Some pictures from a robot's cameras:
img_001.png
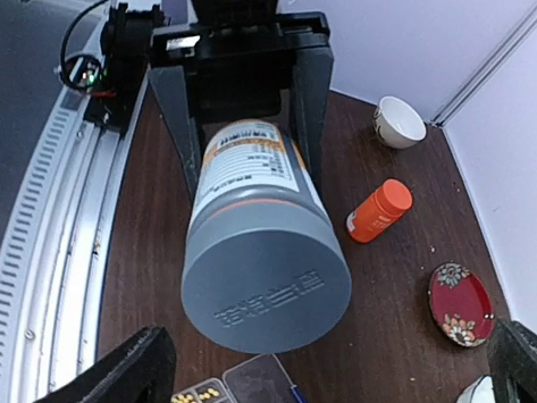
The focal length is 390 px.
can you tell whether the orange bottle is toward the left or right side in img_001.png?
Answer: right
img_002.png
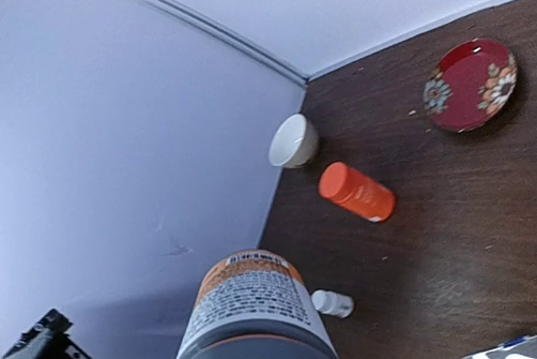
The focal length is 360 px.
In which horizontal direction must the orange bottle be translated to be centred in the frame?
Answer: left
